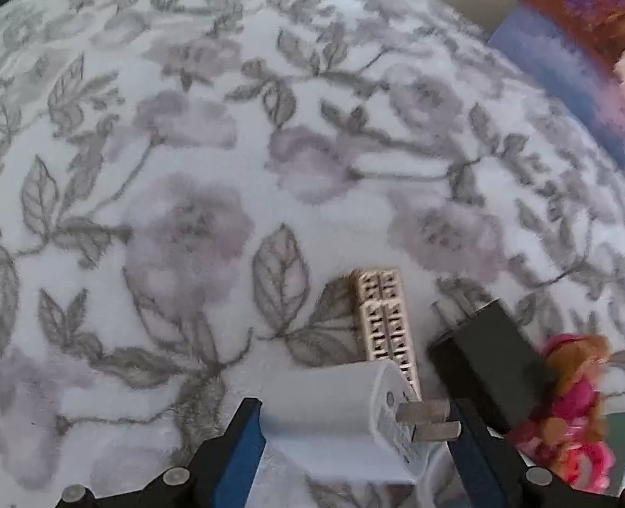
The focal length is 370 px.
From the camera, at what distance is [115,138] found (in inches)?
7.24

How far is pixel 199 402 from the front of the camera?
13.8 centimetres

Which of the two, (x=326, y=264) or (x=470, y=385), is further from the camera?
(x=326, y=264)

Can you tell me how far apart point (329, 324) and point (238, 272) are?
48mm

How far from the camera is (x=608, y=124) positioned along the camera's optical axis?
27.2 cm

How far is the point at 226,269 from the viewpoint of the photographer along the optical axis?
0.164 m

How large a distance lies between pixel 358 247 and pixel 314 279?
0.029 metres

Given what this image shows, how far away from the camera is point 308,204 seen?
0.606 ft

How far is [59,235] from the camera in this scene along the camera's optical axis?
156 millimetres

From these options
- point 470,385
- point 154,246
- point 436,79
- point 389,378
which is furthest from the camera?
point 436,79

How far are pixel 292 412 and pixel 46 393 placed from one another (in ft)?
0.394

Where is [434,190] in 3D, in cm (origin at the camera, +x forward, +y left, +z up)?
(20.5, -7.0, 3.9)

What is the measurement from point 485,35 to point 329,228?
1.070 feet

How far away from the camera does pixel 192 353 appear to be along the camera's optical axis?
0.478ft

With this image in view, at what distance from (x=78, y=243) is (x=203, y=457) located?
0.431 ft

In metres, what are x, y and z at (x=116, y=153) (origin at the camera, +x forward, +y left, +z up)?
(0.180, 0.111, 0.060)

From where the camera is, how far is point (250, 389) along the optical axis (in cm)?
14.4

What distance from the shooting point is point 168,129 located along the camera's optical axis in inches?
7.53

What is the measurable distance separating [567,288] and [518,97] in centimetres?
19.0

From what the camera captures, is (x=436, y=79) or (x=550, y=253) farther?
(x=436, y=79)

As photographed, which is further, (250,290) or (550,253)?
(550,253)

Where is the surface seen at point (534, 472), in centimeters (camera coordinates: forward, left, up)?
(6.0, -5.0, -4.8)

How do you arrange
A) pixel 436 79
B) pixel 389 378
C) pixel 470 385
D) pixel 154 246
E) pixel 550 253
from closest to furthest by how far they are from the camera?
pixel 389 378
pixel 470 385
pixel 154 246
pixel 550 253
pixel 436 79
